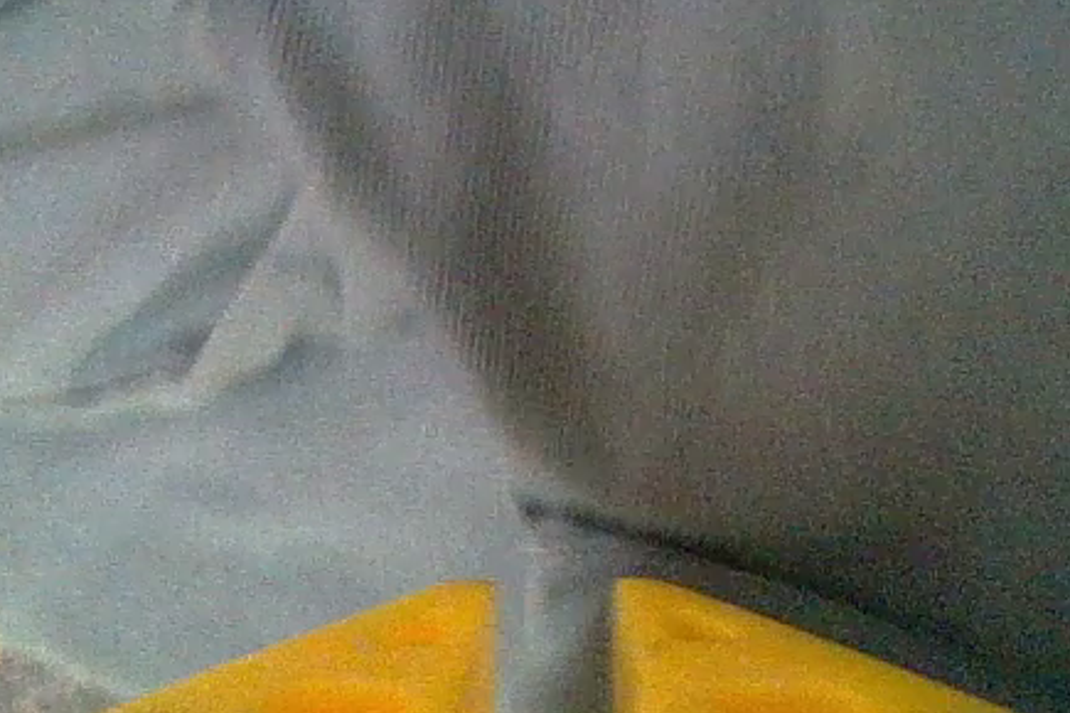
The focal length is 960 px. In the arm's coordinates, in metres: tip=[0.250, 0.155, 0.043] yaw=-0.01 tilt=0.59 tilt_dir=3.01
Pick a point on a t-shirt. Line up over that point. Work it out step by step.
T-shirt: at (741, 124)
Spot straight below the gripper: (676, 493)
Gap right in the picture ≈ 0.005 m
Gap up in the picture ≈ 0.045 m
Picture right, in the arm's axes = (cos(yaw), sin(yaw)) = (cos(-0.01), sin(-0.01)) = (1.000, -0.010)
Picture up, in the arm's axes = (-sin(yaw), cos(yaw)) = (0.010, 1.000)
Move = gap right × picture right + gap up × picture up = 0.005 × (1.000, -0.010) + 0.045 × (0.010, 1.000) = (0.005, 0.045) m
Target = tip + move = (0.250, 0.155) + (0.005, 0.045) = (0.255, 0.200) m
Length of the move = √(0.005² + 0.045²) = 0.045 m
Already lined up (within 0.02 m)? 0.045 ≥ 0.02, so no
